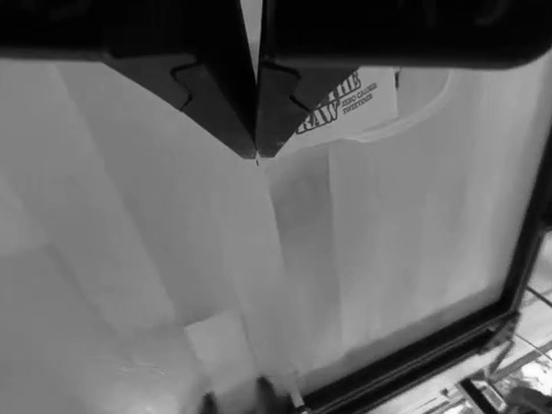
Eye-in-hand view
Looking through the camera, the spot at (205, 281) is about 11.5 inches away.
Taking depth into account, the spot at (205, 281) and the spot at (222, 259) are 0.9 inches apart.
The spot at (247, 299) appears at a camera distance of 12.3 inches.
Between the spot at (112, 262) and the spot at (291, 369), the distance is 8.5 inches.
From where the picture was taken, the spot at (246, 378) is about 14.5 inches away.
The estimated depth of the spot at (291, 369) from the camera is 15.0 inches.
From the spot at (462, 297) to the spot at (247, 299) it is 9.9 inches.
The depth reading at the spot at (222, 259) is 11.2 inches.
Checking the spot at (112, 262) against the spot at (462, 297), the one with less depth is the spot at (112, 262).
